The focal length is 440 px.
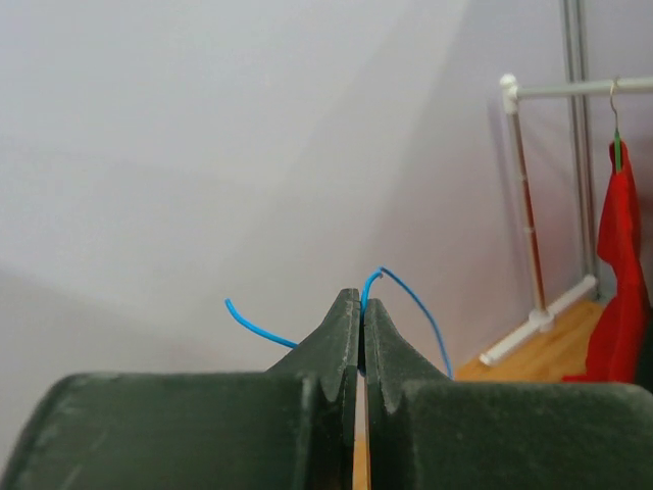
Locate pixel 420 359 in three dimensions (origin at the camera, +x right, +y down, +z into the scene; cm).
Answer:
(1.9, 2.3, 8.7)

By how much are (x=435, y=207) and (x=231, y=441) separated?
81.4cm

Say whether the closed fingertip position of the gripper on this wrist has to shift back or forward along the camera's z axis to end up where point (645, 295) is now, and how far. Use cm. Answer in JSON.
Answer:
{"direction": "forward", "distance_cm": 37.4}

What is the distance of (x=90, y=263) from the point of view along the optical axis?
2.021 ft

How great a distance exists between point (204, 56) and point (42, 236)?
12.18 inches

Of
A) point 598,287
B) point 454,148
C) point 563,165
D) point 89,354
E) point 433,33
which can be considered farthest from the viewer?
point 598,287

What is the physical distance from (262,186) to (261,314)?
212mm

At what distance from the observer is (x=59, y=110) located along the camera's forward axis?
1.817 feet

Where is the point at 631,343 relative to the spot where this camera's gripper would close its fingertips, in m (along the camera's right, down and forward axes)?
(0.381, 0.107, 0.383)

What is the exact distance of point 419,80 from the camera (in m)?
0.73

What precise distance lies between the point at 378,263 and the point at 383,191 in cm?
13.3

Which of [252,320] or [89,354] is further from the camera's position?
[252,320]

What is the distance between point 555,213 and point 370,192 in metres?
0.47

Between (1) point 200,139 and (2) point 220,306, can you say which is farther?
(2) point 220,306

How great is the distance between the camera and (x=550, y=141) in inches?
34.35

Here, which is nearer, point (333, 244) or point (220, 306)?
point (220, 306)

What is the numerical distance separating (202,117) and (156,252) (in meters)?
0.20

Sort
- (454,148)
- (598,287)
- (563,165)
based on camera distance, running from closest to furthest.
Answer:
1. (454,148)
2. (563,165)
3. (598,287)

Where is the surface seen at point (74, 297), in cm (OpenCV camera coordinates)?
(-33.7, 7.1, 62.0)

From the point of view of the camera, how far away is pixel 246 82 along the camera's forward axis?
626 millimetres

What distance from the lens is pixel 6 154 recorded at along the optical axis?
546mm

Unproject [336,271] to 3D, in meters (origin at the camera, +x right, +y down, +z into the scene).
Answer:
(0.019, 0.045, 0.769)

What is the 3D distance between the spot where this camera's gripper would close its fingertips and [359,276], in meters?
0.64

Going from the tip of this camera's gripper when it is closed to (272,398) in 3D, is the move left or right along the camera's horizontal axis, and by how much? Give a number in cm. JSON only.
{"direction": "left", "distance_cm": 1.7}

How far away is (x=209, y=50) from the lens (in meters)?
0.60

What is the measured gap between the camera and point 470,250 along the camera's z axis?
34.56 inches

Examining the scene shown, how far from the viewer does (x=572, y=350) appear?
0.88m
